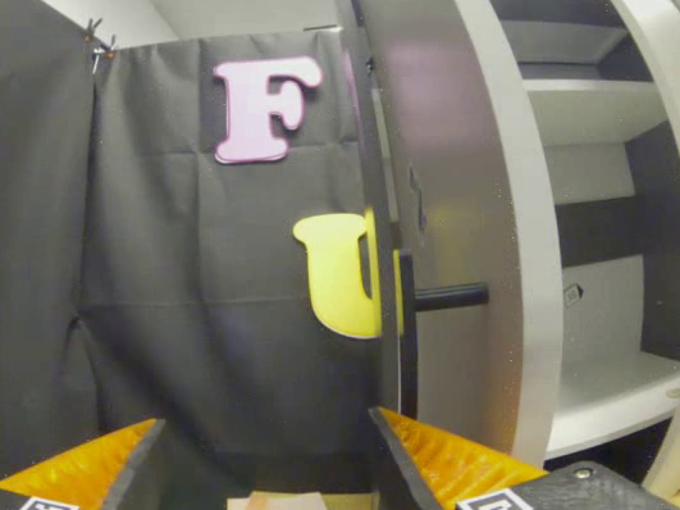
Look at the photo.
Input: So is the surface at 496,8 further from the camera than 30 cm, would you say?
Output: yes
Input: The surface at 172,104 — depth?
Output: 97.6 cm
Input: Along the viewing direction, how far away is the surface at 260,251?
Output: 93.7 cm
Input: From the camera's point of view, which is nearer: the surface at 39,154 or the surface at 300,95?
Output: the surface at 39,154
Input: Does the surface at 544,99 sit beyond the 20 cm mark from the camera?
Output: yes
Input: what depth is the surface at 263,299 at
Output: 91.6 cm
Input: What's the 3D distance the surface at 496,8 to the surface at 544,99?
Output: 18.2 cm
